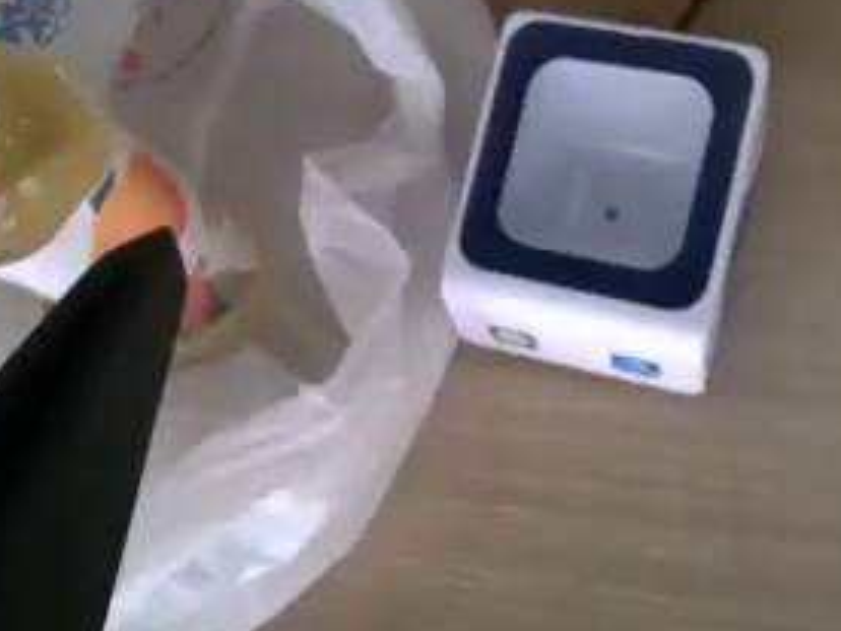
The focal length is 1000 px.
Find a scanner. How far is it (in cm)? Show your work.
Pixel: (607, 205)
Endpoints: (565, 364), (642, 29)
Size in pixels = √((642 - 565)² + (364 - 29)²) = 344 px
Actual size ≈ 11.7 cm
Depth = focal length · actual size / size in pixels = 1000 · 11.7 / 344 = 34.0 cm
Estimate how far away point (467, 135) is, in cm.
37.7
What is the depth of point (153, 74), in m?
0.427
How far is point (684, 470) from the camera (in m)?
0.353
